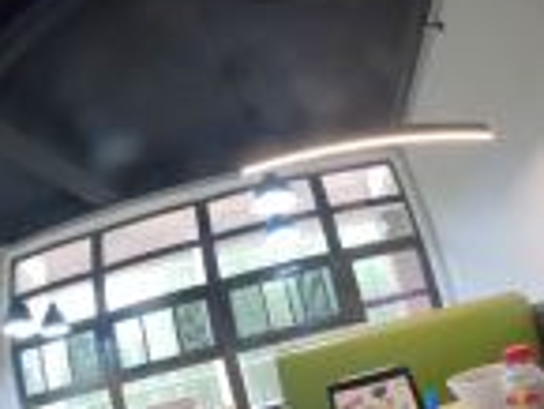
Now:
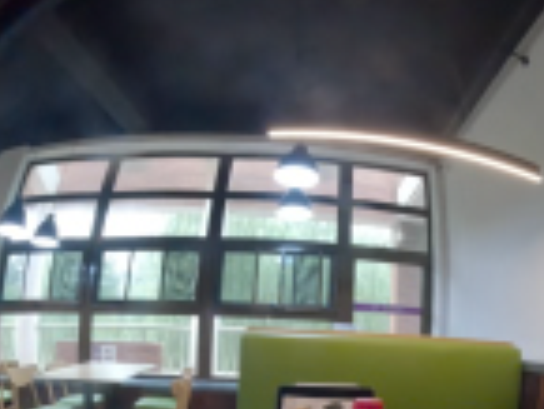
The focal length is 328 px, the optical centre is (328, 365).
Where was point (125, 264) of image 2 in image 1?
[137, 330]
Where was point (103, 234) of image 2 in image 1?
[107, 308]
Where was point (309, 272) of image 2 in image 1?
[312, 286]
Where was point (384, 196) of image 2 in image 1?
[358, 194]
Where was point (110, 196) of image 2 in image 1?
[102, 271]
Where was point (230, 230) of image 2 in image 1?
[226, 270]
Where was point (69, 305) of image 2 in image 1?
[94, 384]
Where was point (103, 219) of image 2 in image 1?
[102, 294]
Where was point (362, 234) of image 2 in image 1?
[349, 236]
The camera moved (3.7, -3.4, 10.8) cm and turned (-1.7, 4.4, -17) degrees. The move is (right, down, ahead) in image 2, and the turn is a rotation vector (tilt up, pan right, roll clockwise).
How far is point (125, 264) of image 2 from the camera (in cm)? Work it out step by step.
Same point in image 1: (137, 330)
Lens distortion: too large to triangulate
Depth ~ 276.9 cm
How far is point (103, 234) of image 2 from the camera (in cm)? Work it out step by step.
Same point in image 1: (107, 308)
Lens distortion: too large to triangulate
Depth ~ 261.7 cm
